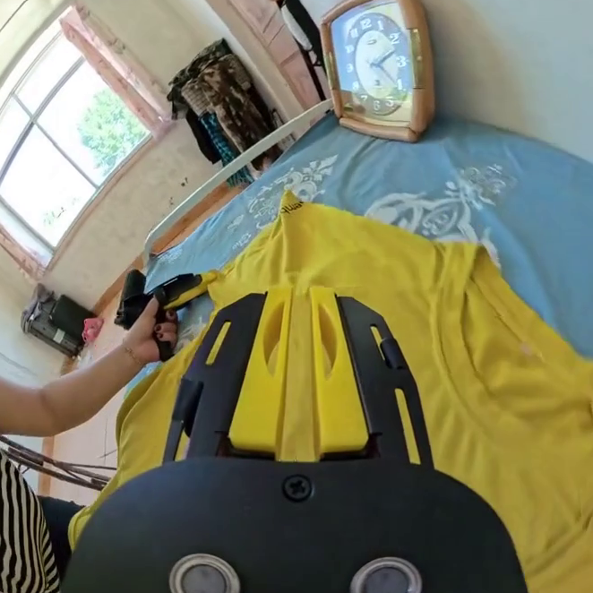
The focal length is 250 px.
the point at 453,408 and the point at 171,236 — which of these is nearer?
the point at 453,408

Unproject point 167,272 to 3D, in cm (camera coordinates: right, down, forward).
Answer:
(-39.4, -7.2, 70.4)

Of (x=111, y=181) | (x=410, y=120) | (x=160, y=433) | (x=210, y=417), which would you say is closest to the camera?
(x=210, y=417)

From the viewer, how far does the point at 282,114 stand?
5.325ft

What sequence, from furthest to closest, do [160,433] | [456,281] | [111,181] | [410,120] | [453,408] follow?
1. [111,181]
2. [410,120]
3. [160,433]
4. [456,281]
5. [453,408]

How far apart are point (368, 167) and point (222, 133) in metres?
1.793

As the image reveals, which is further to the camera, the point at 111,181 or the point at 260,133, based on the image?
the point at 111,181

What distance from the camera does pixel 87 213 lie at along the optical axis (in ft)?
7.631

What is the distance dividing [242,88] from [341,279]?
1898mm

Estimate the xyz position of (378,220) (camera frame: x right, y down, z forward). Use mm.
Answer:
(131, -121, 377)

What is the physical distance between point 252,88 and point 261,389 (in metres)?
2.217

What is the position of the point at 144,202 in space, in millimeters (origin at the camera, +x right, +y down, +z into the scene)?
(-1800, -1100, 2520)

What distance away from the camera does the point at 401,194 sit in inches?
14.99

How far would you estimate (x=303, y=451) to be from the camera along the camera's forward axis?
0.235m

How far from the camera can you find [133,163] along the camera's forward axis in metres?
2.194

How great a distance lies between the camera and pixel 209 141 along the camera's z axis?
198.9cm

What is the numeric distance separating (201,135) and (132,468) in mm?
2484

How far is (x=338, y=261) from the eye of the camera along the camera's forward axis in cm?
36.1

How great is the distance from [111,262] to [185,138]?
74.85 inches

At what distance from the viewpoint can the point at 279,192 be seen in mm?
623

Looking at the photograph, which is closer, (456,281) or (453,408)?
(453,408)

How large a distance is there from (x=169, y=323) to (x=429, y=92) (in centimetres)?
69.1

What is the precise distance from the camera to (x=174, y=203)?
2.642m
